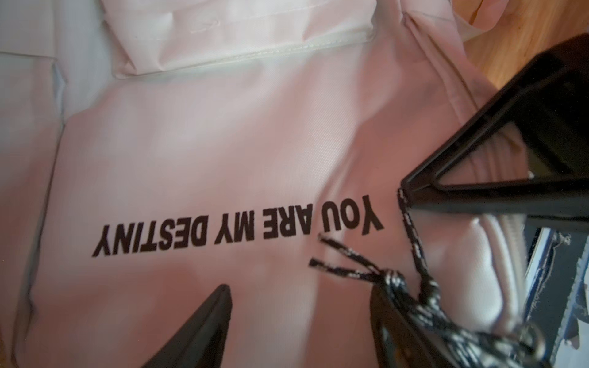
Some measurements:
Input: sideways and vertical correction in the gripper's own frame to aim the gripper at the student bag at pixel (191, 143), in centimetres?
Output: Left: 7 cm / up: 4 cm.
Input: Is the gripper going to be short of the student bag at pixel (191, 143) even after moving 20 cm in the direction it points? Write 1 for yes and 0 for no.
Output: 0
